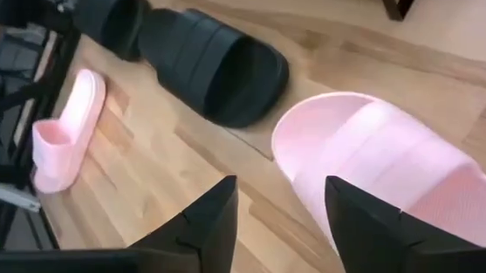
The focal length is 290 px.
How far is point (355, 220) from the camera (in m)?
0.080
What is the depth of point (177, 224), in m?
0.069
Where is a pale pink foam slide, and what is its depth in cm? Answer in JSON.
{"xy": [62, 135], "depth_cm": 49.9}
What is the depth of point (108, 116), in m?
0.479
